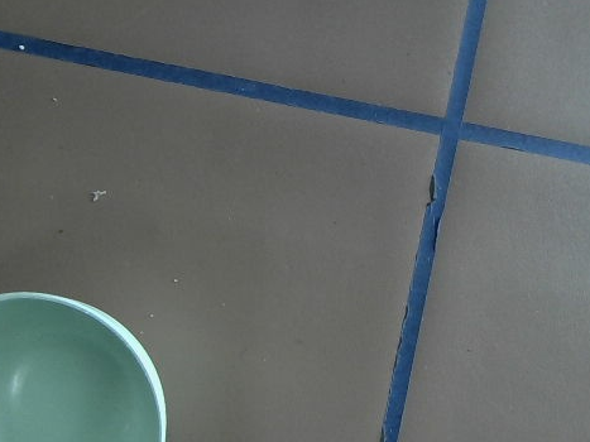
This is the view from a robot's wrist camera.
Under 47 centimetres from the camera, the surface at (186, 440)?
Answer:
Yes.
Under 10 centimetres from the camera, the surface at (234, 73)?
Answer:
No.
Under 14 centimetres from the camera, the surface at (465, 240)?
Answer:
No.
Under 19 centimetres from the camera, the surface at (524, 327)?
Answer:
No.
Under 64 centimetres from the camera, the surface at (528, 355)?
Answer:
Yes.
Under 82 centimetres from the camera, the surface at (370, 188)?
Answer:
Yes.
